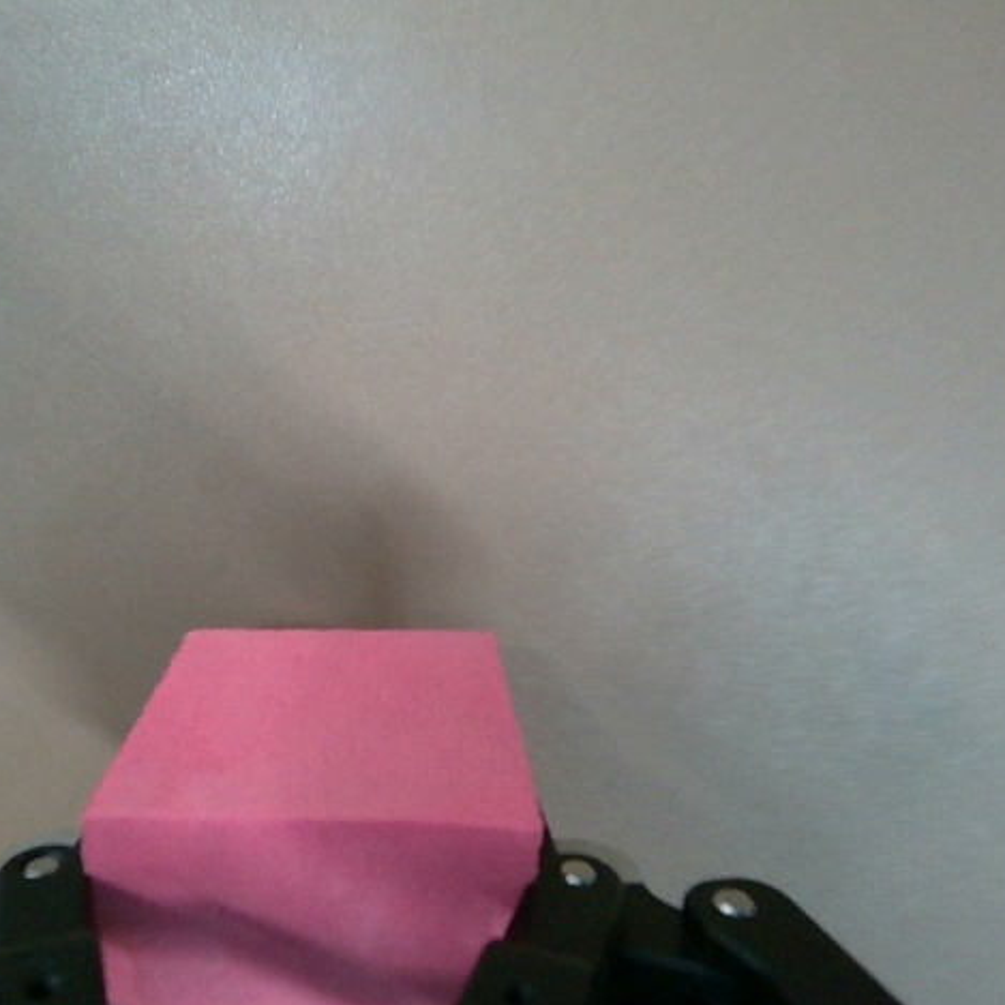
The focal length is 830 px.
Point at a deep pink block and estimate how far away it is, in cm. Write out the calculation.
Position in the image: (313, 828)
Endpoints: (82, 819), (541, 819)
Apparent size = 541 - 82 = 459 px
Physical size ≈ 6.2 cm
Distance from the camera = focal length * physical size / apparent size = 830 * 6.2 / 459 = 11.2 cm
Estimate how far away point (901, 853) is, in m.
0.196
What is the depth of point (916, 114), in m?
0.165
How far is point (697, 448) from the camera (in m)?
0.181
